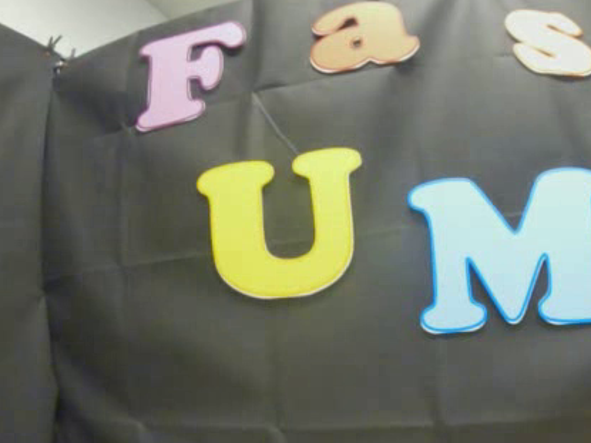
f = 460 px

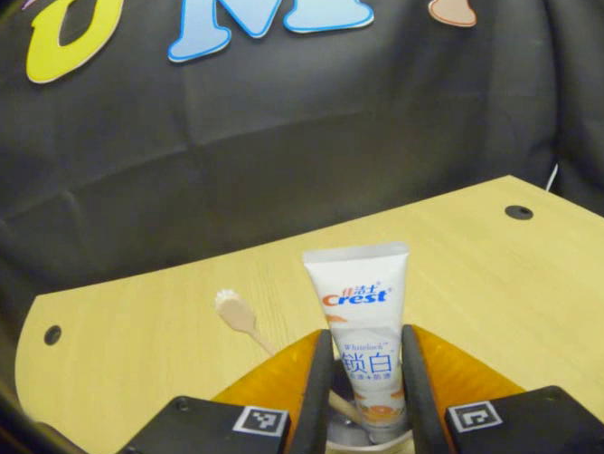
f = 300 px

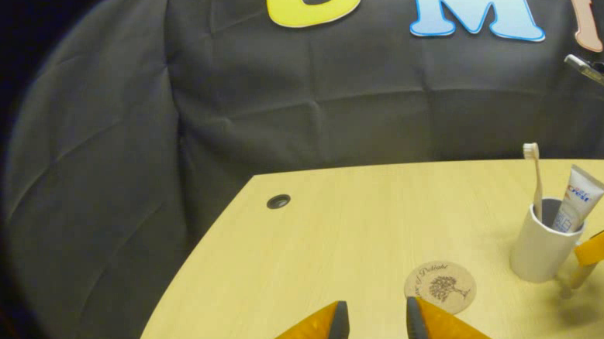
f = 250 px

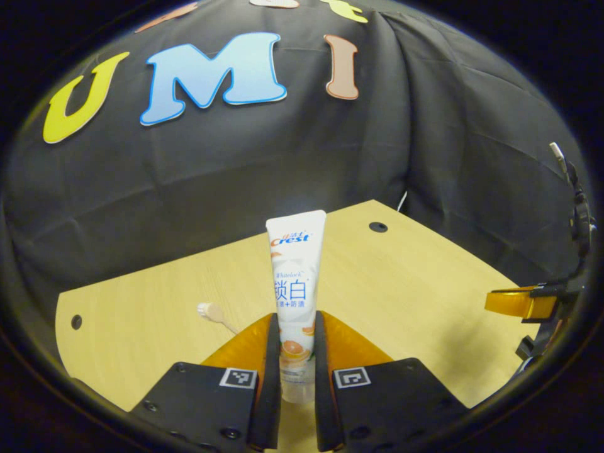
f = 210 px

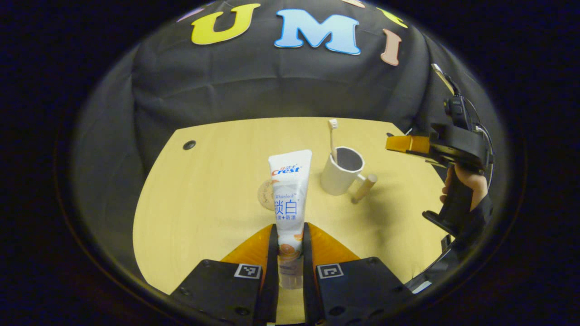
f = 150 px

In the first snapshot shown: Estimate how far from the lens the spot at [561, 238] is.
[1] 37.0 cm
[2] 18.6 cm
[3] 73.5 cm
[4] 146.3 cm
3

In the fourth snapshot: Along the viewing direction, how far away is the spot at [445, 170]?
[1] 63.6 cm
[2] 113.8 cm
1

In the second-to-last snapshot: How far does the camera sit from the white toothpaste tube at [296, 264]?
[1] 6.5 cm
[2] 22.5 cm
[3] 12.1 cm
3

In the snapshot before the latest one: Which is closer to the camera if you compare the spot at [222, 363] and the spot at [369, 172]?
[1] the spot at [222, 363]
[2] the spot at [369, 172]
1

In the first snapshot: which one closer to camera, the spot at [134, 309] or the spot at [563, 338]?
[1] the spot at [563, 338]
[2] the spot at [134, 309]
1

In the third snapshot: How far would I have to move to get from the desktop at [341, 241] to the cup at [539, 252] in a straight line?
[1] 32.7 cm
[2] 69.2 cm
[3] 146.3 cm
1

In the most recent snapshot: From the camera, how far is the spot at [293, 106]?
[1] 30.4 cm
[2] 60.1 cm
2

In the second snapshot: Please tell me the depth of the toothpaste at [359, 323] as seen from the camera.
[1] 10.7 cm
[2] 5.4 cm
1

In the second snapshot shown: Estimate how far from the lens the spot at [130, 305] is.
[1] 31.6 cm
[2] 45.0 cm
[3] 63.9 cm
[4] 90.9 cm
2

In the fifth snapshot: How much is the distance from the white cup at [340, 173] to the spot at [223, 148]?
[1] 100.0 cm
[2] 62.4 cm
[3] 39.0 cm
3

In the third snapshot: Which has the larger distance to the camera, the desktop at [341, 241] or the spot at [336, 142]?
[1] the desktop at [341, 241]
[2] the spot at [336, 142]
2

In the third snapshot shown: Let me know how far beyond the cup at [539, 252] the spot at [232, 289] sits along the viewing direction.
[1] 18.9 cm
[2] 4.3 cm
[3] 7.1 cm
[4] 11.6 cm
1

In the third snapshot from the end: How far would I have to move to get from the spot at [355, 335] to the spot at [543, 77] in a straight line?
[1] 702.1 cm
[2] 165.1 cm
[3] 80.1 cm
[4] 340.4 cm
3

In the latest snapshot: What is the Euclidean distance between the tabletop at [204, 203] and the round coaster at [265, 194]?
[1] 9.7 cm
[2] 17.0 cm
2

